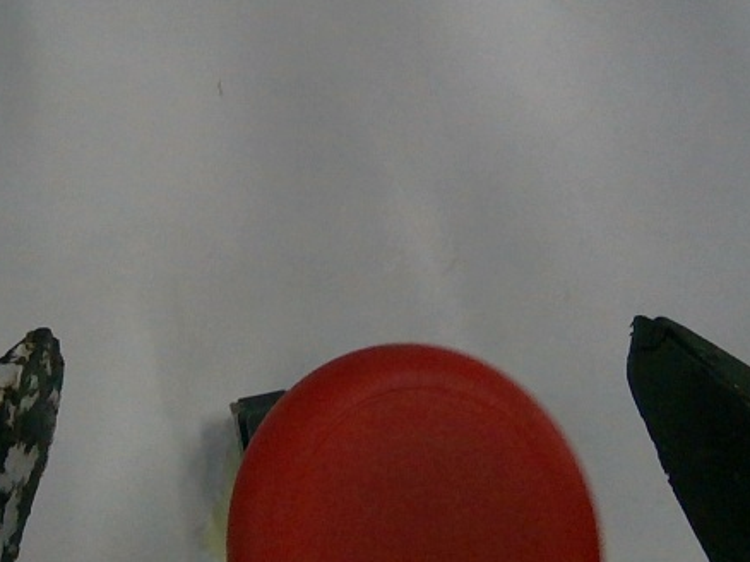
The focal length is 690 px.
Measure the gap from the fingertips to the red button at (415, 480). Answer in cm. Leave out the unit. 3.0
